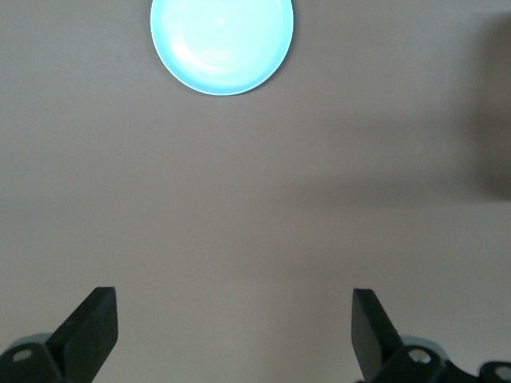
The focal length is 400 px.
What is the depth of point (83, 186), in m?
0.580
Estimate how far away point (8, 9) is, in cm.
53.8
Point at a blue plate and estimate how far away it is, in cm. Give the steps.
Position in the image: (222, 6)
Endpoints: (151, 20), (293, 20)
Span in the image = 293 − 151 = 142 px
Actual span ≈ 18.7 cm
Depth = focal length × actual span ÷ span in the image = 400 × 18.7 ÷ 142 = 52.7 cm
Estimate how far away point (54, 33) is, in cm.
54.2
